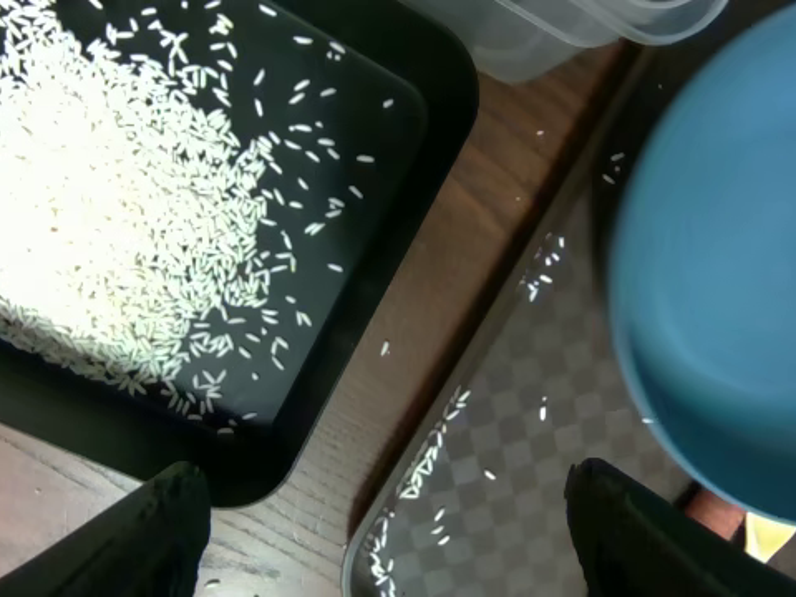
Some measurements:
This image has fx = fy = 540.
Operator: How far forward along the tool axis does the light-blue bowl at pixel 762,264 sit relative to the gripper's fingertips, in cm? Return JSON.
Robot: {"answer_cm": 15.2}
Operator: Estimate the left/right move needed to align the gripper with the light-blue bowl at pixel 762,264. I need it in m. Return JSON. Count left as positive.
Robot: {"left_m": -0.170}
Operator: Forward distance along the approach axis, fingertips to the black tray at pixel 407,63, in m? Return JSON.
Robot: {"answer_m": 0.155}
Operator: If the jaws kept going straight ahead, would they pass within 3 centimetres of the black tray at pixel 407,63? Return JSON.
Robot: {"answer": false}
